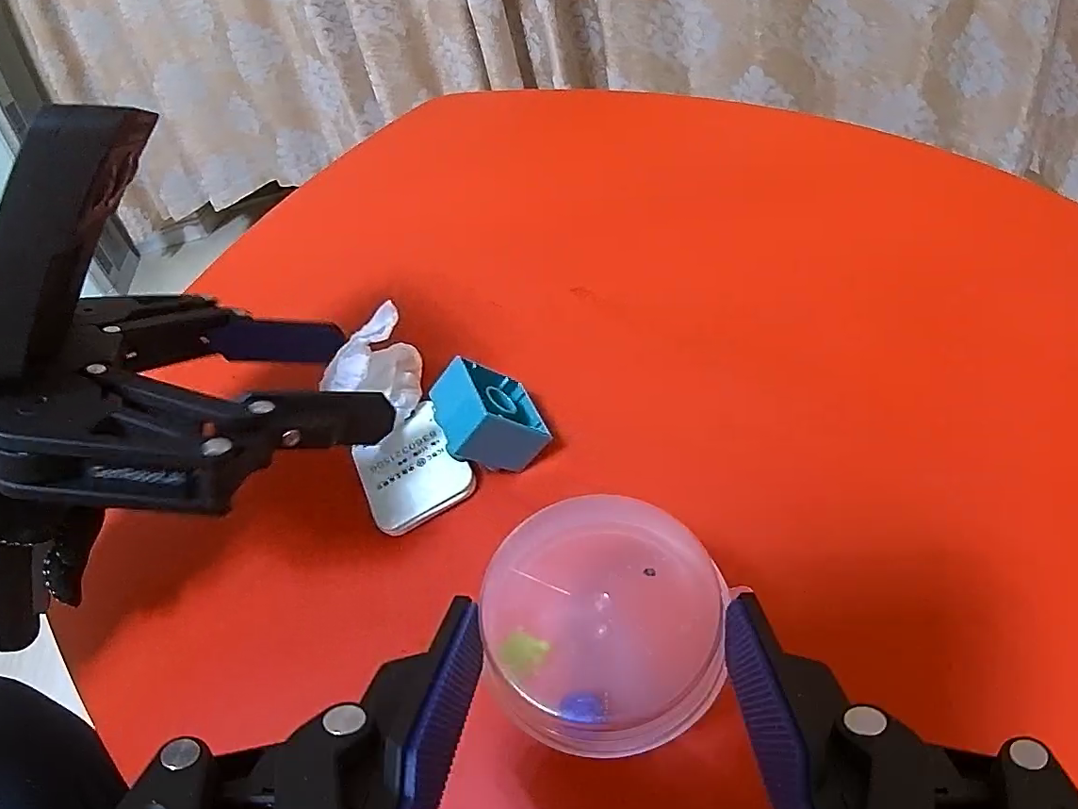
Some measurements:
Question: Starting from the middle of the photo, should the arm slide right or left to touch the white tissue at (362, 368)?
Answer: Left

Question: In normalised coordinates running from -1 at the right edge to +1 at the left edge, is the white tissue's horizontal coordinate positive or negative?
Answer: Positive

